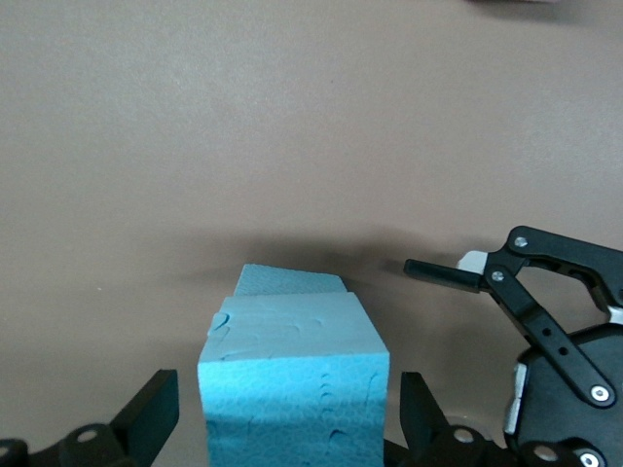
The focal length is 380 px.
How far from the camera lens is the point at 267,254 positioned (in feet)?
0.76

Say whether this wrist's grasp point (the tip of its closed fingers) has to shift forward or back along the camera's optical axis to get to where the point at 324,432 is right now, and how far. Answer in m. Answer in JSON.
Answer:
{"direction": "back", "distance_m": 0.052}

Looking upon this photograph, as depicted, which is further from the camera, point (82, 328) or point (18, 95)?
point (82, 328)

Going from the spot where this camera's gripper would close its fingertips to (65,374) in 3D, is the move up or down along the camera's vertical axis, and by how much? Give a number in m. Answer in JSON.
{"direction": "down", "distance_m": 0.022}

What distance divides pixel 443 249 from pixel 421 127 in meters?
0.08

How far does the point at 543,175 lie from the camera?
0.790 ft

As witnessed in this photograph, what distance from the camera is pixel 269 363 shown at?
0.348 ft

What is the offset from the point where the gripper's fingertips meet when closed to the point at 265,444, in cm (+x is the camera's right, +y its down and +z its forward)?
(-0.4, -0.1, -5.3)

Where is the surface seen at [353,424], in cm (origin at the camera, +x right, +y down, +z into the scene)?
(1.2, 5.6, 11.2)

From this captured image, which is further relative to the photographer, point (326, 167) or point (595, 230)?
point (595, 230)

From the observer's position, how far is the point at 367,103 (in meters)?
0.22

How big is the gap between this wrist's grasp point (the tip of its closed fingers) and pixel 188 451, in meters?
0.14

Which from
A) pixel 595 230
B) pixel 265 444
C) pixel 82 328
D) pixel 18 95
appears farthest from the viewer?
pixel 595 230

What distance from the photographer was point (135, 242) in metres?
0.22

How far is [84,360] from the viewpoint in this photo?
9.06 inches

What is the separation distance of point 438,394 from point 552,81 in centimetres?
21.7

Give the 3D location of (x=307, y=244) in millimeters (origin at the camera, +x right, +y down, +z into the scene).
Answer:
(-5, 4, 232)

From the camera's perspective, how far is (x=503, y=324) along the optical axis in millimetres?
258

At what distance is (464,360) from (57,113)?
293 millimetres

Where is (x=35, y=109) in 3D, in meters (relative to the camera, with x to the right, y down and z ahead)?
(-0.150, -0.069, 0.201)

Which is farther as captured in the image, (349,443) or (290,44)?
(290,44)

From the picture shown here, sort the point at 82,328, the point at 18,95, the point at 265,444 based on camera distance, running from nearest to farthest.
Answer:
the point at 265,444
the point at 18,95
the point at 82,328

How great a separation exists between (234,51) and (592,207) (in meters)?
0.25

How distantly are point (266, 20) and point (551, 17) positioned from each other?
0.17 metres

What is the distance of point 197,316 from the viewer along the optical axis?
233mm

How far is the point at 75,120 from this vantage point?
204mm

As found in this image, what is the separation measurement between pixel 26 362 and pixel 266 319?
190mm
